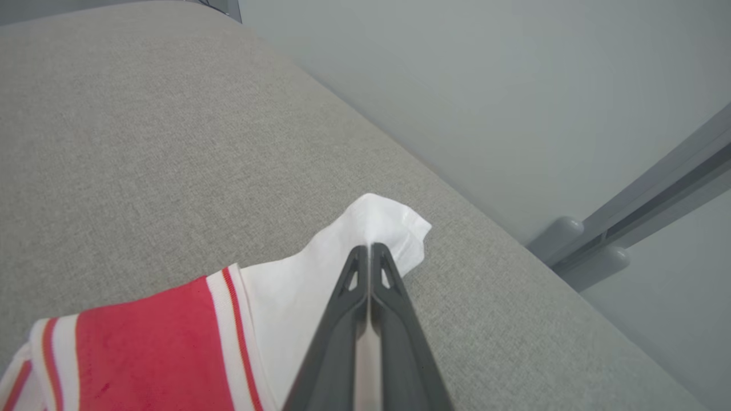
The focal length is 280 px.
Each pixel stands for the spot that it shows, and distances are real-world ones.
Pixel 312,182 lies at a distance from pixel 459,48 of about 33.0 cm.
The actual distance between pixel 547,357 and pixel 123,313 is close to 24.7 cm.
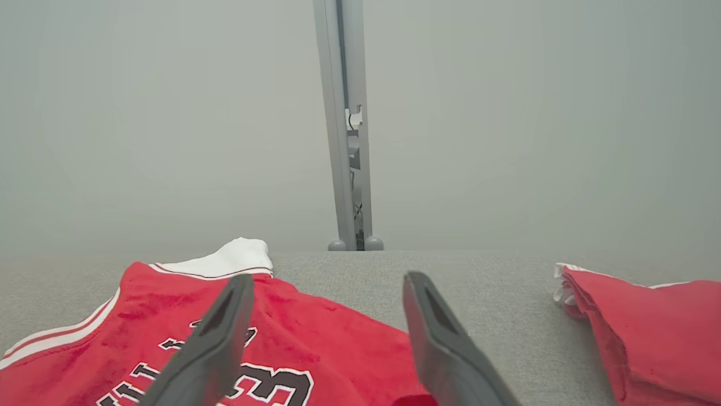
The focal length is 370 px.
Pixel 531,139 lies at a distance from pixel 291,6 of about 45.8 cm.
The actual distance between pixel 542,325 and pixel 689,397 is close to 10.7 cm.
